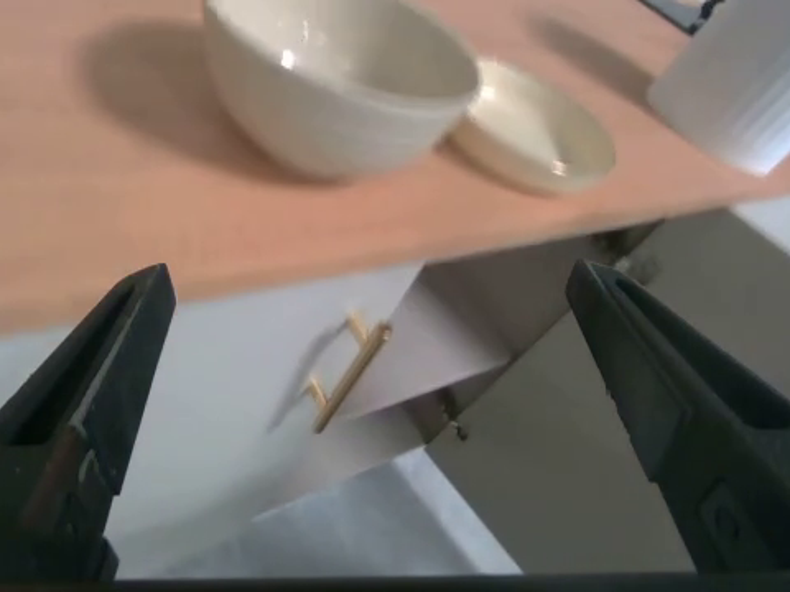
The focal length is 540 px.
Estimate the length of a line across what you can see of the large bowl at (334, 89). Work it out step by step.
Real span: about 13.0 cm
Opposite edges: (218, 89), (476, 89)
Span in the image = 476 - 218 = 258 px
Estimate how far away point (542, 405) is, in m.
0.760
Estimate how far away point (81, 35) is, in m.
0.289
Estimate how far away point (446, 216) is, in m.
0.293
